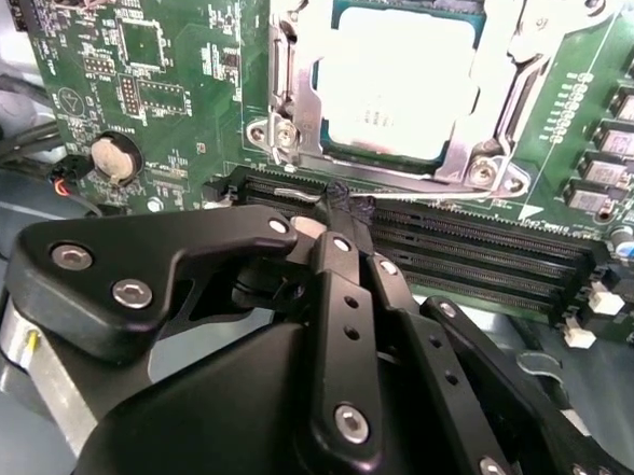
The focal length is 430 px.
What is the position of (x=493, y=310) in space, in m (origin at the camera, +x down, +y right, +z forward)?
(0.032, 0.076, 0.187)

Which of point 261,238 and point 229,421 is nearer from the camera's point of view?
point 229,421

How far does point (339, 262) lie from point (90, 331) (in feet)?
0.203

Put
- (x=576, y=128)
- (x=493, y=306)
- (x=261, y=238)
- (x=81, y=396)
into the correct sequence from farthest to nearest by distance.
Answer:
(x=493, y=306) > (x=576, y=128) > (x=261, y=238) > (x=81, y=396)

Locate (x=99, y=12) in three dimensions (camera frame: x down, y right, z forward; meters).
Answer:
(-0.081, -0.078, 0.150)

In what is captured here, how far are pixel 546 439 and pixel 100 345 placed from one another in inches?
3.36

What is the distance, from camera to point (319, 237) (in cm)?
12.1

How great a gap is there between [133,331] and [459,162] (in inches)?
4.52

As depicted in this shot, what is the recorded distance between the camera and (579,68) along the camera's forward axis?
0.405 ft

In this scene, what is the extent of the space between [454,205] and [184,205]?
0.387 ft

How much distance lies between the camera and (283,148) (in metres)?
0.159

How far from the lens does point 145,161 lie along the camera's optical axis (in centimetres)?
18.6

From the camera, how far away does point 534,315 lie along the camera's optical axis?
0.180 m

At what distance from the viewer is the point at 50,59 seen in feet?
0.550

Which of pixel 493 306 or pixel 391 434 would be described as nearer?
pixel 391 434

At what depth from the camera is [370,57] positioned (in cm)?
12.9

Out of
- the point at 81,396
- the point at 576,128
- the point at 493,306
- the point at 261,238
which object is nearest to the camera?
the point at 81,396

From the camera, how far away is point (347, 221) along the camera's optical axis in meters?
0.141

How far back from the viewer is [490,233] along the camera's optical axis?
0.161 m

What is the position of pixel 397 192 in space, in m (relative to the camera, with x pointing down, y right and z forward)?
(-0.017, 0.030, 0.163)

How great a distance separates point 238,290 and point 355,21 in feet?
0.275

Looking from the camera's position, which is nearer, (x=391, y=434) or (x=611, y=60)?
(x=391, y=434)

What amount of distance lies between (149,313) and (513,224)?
0.448 feet
